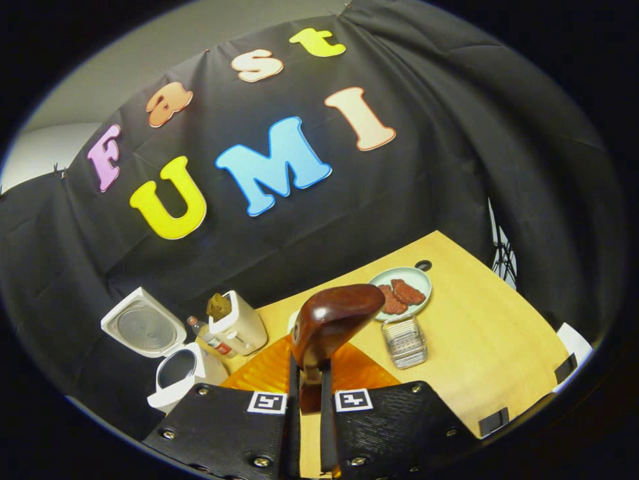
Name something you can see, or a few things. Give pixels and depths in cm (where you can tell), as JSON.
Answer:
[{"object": "small bottle", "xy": [206, 337], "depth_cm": 52.9}, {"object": "wooden table", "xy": [479, 333]}]

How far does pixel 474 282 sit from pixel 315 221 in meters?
0.586

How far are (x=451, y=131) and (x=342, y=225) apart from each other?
2.153ft

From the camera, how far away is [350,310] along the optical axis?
69 millimetres

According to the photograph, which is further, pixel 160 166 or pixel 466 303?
pixel 160 166

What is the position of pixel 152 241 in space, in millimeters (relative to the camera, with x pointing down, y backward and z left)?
(3, -684, 685)

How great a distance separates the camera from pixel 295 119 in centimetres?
65.2

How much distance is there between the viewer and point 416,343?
12.86 inches

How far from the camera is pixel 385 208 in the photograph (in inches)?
30.91

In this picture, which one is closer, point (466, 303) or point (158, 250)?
point (466, 303)

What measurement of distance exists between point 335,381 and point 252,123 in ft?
2.695

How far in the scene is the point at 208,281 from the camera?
2.606 ft

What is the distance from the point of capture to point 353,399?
2.36 inches

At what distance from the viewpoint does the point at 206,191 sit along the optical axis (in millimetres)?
691

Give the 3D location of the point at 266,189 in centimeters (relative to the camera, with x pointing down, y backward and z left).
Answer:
(-21.0, -73.4, 18.9)

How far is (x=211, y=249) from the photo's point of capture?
2.497 feet

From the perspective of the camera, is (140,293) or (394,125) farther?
(394,125)

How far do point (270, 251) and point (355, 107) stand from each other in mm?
717
